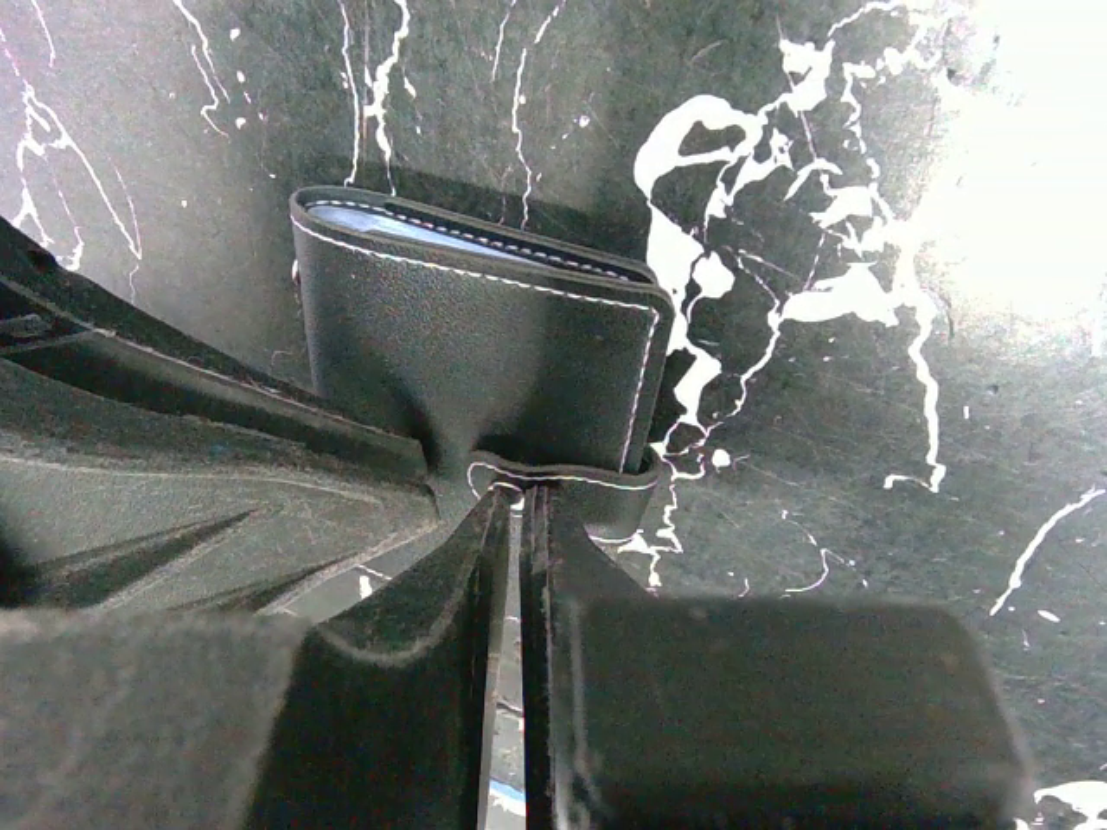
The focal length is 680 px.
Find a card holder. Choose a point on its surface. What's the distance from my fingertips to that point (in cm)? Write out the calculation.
Where the fingertips would meet: at (517, 498), depth ≈ 14.9 cm
Card holder: at (471, 336), depth ≈ 13.0 cm
Ahead = object depth - fingertip depth = 13.0 - 14.9 = -1.9 cm
Right of the fingertips ≈ -0.8 cm
Down from the fingertips ≈ -3.3 cm
Distance = sqrt(ahead^2 + right^2 + down^2) = sqrt((-1.9)^2 + (-0.8)^2 + (-3.3)^2) = 3.9 cm
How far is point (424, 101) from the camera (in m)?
0.123
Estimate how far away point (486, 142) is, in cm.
12.4
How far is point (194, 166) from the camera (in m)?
0.149
